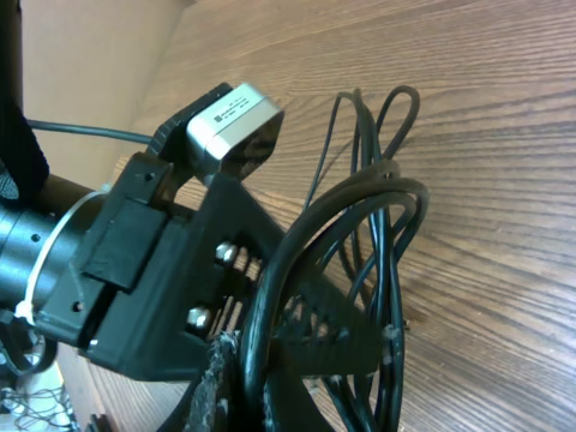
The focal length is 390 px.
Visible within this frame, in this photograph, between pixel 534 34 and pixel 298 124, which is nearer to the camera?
pixel 534 34

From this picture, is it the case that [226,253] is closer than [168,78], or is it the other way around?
[226,253]

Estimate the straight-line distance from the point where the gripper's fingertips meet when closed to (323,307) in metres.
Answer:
0.038

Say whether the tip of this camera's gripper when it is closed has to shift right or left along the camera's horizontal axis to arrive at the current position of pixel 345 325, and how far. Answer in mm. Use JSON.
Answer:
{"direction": "right", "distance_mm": 26}

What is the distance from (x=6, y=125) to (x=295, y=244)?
0.357 feet

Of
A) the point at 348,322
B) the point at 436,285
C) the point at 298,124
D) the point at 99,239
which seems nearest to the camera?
the point at 99,239

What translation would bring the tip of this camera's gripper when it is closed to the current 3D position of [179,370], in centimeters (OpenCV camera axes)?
(-2.2, 0.7, 0.8)

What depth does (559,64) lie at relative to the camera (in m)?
0.275

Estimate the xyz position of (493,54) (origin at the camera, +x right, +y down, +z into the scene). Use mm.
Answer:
(158, -125, 311)

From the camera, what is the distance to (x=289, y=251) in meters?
0.090

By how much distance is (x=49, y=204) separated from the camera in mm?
136

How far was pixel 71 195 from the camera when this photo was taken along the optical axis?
14.3 cm

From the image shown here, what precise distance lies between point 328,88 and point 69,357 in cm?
65.1

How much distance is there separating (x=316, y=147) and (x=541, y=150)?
20.5 cm

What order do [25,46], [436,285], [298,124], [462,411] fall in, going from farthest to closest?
1. [25,46]
2. [298,124]
3. [436,285]
4. [462,411]

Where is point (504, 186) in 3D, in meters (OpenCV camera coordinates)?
(0.145, -0.020, 0.272)

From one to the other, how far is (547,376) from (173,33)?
93.1cm

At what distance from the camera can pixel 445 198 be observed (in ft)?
0.978

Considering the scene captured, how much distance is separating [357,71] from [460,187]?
182 millimetres

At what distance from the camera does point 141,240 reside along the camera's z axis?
11.2 cm

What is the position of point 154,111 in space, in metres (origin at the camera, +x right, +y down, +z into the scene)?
(-0.281, -0.220, 0.795)

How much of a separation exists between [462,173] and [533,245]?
71mm

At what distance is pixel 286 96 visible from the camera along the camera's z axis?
18.97 inches

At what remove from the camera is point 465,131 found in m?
0.305

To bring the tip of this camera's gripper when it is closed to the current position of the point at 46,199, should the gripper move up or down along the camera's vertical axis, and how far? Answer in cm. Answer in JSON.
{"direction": "up", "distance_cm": 4.0}

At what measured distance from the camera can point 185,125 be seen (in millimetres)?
166

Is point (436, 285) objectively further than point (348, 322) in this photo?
Yes
